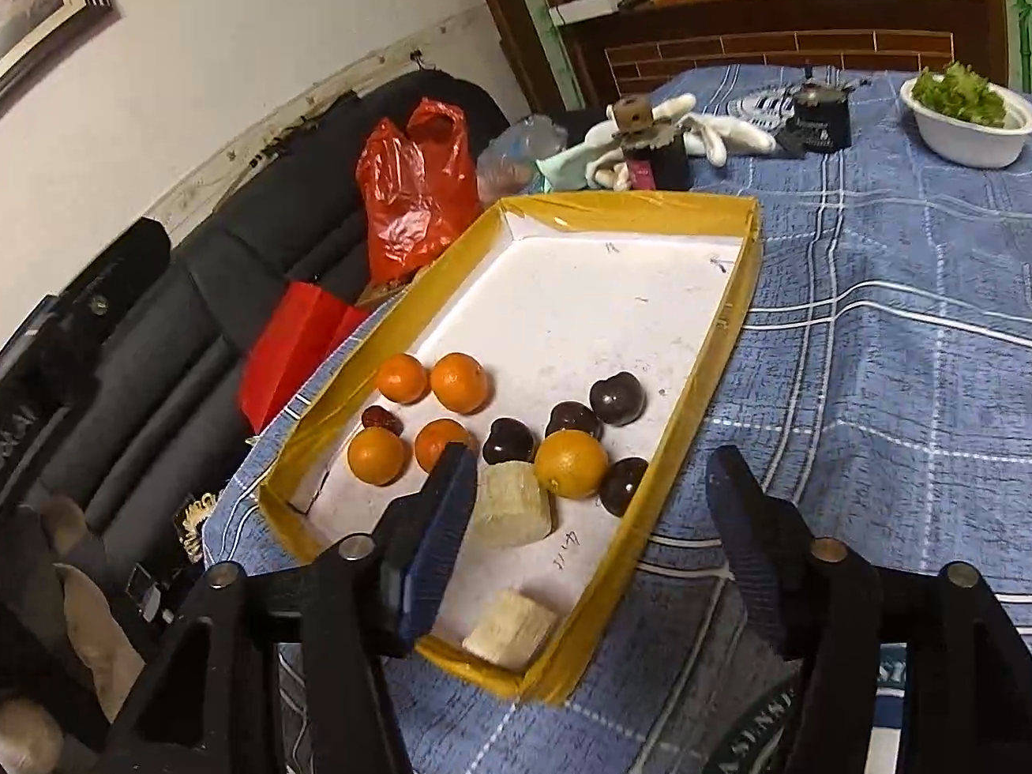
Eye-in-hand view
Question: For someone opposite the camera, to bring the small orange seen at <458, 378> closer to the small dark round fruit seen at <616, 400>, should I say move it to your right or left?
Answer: left

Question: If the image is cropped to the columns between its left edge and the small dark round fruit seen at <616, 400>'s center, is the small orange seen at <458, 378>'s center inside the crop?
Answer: yes

